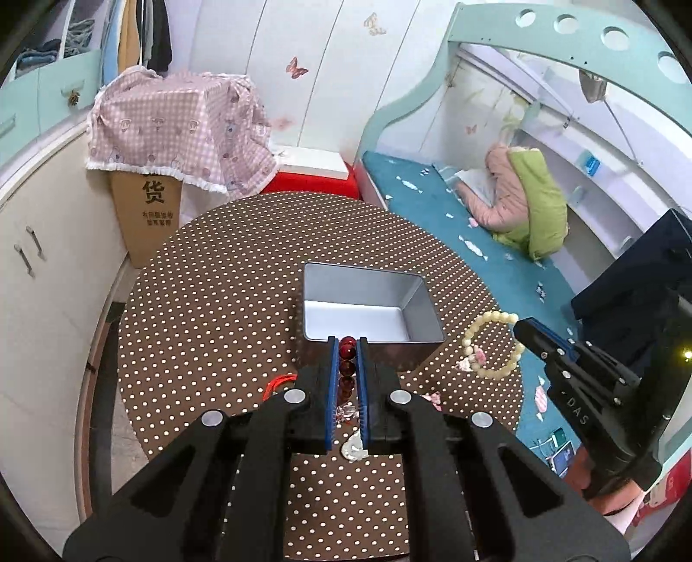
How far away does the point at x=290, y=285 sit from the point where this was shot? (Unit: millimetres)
336
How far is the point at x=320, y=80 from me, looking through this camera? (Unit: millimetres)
1171
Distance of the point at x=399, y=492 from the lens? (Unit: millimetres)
192
